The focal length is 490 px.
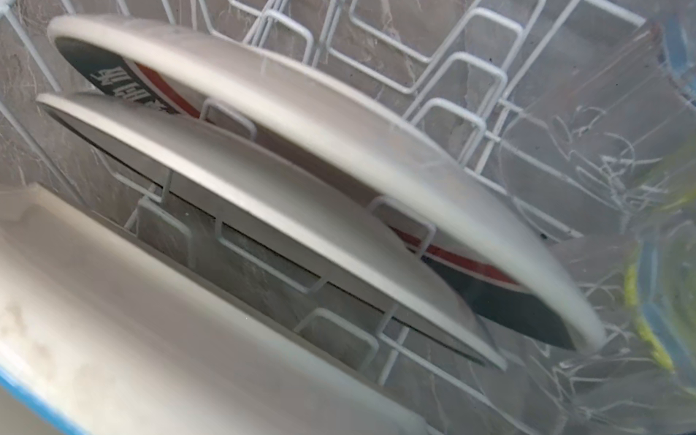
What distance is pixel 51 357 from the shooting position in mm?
57

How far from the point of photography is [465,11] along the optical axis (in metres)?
0.38

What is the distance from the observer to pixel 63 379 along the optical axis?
2.20 inches

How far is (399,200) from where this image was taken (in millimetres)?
102

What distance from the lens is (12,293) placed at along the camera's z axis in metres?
0.06

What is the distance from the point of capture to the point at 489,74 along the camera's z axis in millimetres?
367

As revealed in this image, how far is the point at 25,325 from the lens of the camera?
58 millimetres

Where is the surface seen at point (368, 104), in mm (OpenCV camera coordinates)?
(3, -22, 115)

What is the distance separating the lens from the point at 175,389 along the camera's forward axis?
6.2 centimetres

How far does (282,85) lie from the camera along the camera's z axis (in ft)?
0.33

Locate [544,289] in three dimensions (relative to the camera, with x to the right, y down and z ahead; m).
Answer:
(0.039, 0.015, 0.121)

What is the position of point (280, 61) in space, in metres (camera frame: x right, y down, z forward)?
(-0.016, -0.032, 0.112)

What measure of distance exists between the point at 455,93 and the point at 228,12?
0.15 meters
